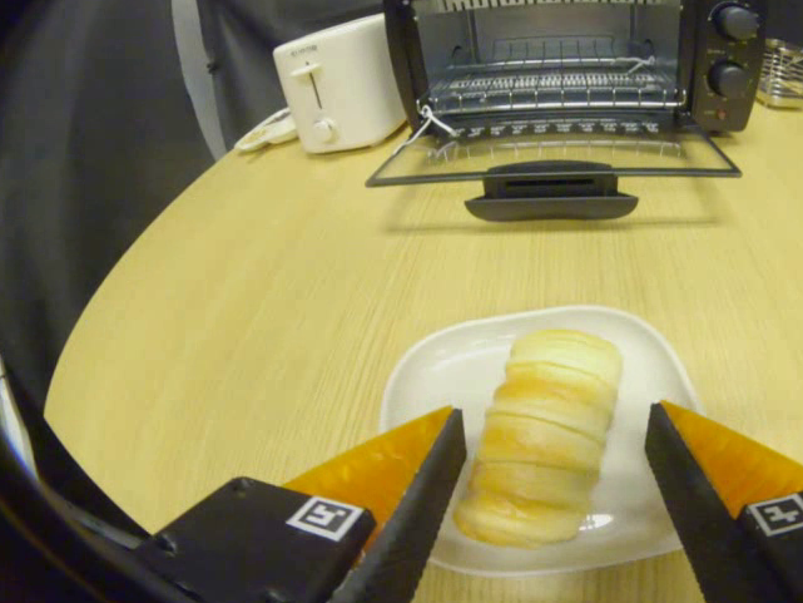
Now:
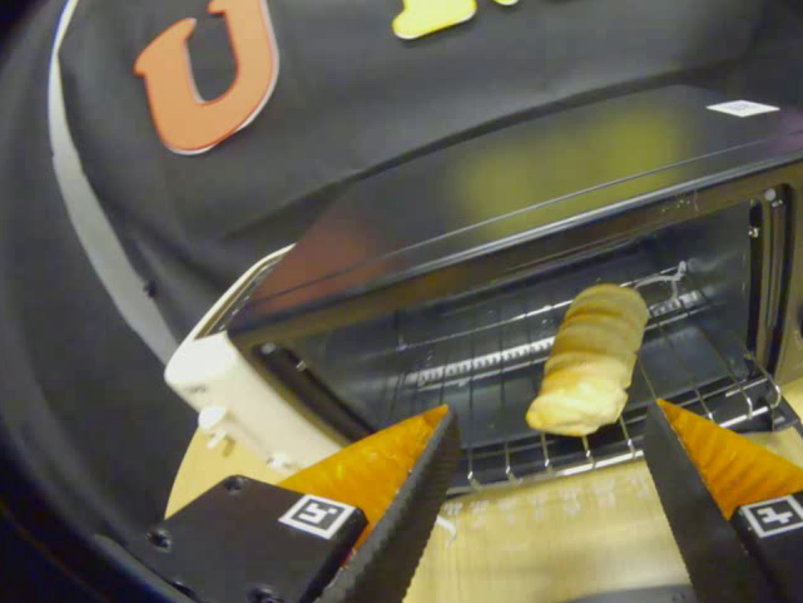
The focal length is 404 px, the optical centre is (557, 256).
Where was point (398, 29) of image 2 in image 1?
out of view
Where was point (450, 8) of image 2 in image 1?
out of view
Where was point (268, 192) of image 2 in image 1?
out of view
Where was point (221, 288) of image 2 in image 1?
hidden
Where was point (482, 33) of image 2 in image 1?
out of view
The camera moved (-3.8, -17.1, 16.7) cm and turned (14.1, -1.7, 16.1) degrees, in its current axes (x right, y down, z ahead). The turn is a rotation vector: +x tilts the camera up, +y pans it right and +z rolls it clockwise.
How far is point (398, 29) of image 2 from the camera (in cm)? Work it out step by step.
Same point in image 1: out of view, so can't triangulate
Depth ~ 41.4 cm
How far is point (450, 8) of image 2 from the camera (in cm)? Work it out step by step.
Same point in image 1: out of view, so can't triangulate
Depth ~ 41.5 cm
